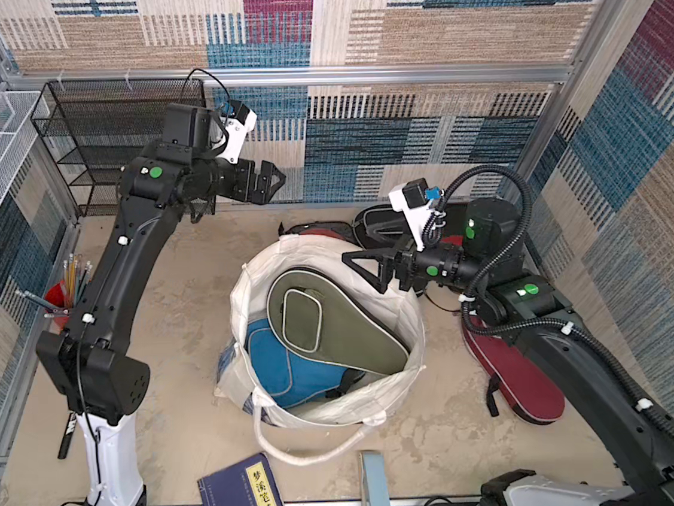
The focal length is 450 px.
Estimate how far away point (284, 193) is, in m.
1.243
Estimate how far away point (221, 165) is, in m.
0.676
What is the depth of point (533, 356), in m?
0.521
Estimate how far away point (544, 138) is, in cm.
108.0
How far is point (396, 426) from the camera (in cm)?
86.5
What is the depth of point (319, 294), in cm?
81.3
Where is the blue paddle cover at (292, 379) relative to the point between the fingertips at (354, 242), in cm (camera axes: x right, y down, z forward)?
-9.0, 26.3, 17.6
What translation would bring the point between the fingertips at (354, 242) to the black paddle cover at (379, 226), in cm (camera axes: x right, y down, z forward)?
4.2, -2.5, 1.8
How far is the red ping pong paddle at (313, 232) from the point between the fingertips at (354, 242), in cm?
45.0
